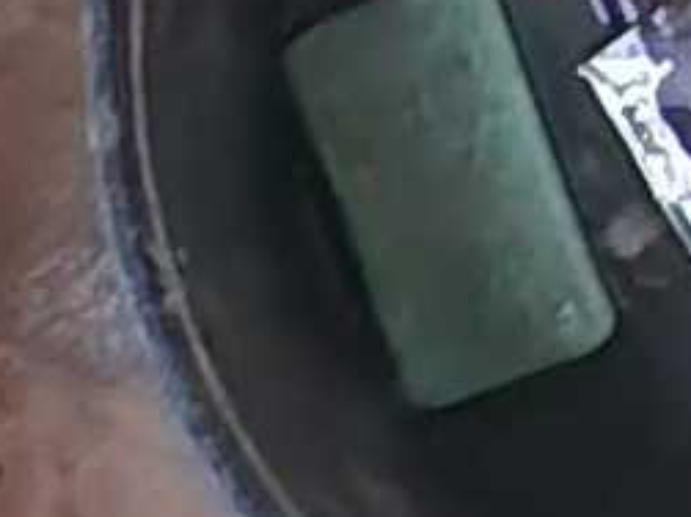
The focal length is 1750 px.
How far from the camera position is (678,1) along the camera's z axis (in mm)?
462

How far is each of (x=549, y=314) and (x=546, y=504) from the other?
2.01 inches

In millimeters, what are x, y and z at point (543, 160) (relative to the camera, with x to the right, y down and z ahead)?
(53, -26, 467)

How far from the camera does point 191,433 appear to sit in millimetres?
329

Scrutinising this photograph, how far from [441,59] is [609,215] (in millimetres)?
62

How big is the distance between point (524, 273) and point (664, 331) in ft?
0.13

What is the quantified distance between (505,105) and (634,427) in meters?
0.09

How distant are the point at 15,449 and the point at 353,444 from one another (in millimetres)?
282

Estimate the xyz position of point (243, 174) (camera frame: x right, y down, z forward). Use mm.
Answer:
(-25, -21, 432)

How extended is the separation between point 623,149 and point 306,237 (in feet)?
0.28

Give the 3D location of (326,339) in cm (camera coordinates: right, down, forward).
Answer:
(-0.5, 2.1, 44.8)

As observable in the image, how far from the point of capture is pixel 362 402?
44.6 cm

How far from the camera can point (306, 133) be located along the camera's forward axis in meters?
0.47

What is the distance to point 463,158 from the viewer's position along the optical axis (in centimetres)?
46.8

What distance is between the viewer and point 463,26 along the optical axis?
46.7 centimetres

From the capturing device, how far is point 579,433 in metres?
0.47

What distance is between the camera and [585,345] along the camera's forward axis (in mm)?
472

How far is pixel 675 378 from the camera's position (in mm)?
469
